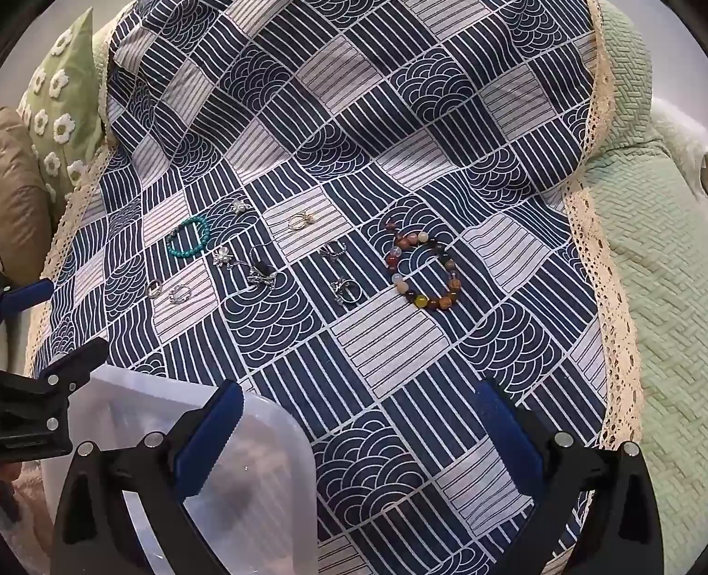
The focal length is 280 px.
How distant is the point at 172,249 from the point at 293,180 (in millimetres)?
163

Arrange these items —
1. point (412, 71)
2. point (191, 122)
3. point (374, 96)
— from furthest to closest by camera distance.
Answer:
1. point (191, 122)
2. point (374, 96)
3. point (412, 71)

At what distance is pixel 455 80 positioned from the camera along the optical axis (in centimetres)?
22.0

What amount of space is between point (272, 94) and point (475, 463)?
1.381ft

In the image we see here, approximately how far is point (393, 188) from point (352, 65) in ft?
0.499

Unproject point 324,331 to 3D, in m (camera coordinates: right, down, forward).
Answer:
(-0.024, 0.035, 0.228)

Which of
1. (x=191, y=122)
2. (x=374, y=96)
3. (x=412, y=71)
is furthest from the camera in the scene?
(x=191, y=122)

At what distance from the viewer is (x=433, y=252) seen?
0.852 ft

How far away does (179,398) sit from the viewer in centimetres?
13.6

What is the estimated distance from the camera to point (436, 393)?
0.643ft

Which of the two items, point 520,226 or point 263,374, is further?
point 520,226

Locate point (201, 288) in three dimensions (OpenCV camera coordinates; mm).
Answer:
(-152, 0, 253)

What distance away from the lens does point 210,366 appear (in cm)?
21.4

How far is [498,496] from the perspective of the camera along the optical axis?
0.148 metres

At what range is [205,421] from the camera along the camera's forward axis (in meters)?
0.074

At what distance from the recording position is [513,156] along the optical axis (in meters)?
0.266

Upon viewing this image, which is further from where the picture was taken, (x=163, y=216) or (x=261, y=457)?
(x=163, y=216)

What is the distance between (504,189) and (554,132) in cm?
10.0

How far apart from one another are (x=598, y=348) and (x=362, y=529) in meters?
0.237

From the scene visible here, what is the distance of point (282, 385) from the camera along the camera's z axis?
20.7 centimetres

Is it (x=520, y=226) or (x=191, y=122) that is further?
(x=191, y=122)

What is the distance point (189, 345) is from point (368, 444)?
0.176 m

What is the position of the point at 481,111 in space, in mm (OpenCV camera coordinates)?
(140, -197, 249)
